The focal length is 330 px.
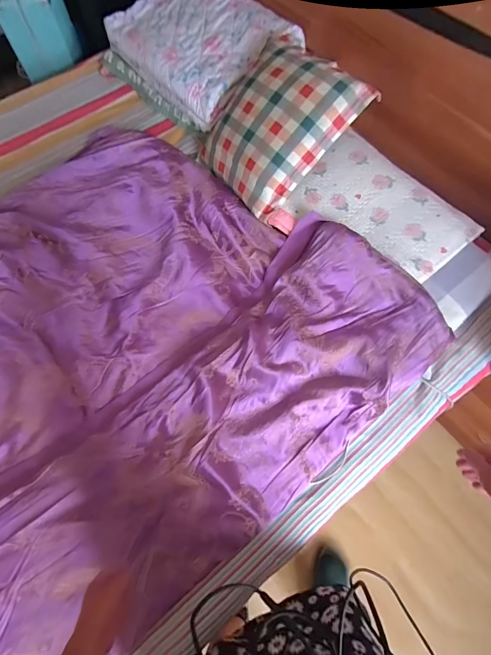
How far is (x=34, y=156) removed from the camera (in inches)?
45.00

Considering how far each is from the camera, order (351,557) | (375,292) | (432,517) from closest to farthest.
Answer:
(375,292)
(432,517)
(351,557)

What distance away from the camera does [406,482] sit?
1288 mm

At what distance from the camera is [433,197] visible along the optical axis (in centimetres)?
93.2

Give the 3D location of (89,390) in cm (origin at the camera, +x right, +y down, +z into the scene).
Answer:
(-39.0, 15.8, 82.1)

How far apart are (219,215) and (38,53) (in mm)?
1405

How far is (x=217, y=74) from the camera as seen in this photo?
3.552 ft

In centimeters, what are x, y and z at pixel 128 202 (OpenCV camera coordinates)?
(-36.6, -39.0, 103.5)

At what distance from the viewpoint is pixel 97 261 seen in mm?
956

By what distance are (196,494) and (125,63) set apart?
1.534 meters

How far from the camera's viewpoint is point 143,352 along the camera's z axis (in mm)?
867

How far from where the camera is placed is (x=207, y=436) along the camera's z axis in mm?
771

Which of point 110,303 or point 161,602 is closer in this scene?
point 161,602

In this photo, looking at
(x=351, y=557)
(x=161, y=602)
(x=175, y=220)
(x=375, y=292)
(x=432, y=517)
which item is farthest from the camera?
(x=351, y=557)

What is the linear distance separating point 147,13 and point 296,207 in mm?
975

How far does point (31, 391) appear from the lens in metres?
0.817

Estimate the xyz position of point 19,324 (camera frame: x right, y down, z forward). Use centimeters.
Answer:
(-60.7, -0.9, 87.3)

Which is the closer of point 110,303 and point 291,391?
point 291,391

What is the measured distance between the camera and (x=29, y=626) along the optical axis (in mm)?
654

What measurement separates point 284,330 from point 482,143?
2.599 feet

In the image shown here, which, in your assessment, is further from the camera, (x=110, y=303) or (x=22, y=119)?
(x=22, y=119)

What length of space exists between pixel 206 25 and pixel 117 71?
40.1 centimetres

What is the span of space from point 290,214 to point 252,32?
2.218ft
